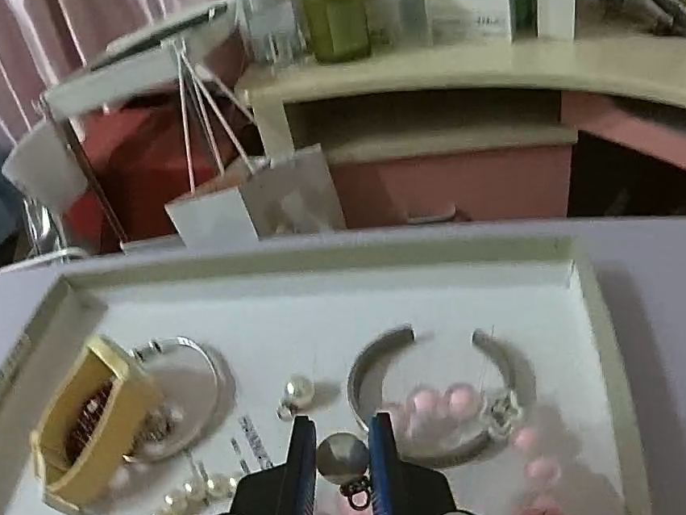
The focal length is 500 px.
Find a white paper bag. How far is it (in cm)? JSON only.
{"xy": [255, 210], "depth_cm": 53.9}
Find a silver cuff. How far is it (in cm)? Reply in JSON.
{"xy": [376, 371], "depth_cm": 21.3}
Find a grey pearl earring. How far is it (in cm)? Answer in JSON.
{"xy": [342, 458], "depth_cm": 12.2}
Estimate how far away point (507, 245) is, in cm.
22.2
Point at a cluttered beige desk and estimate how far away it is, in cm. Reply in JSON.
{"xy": [586, 89], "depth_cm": 45.1}
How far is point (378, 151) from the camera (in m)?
0.581
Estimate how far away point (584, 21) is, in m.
0.567
